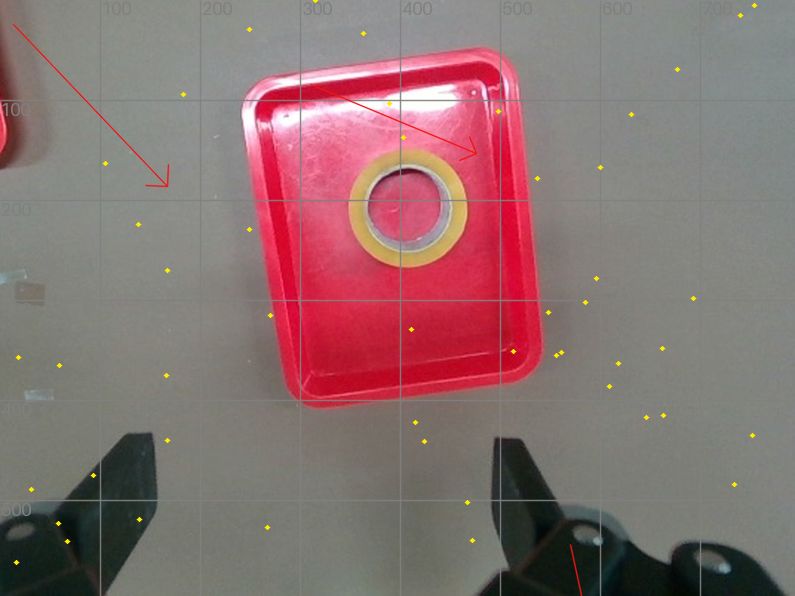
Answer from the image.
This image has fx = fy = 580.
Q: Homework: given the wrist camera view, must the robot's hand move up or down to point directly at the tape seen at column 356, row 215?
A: up
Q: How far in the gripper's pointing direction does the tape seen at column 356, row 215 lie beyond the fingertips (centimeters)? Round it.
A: 39
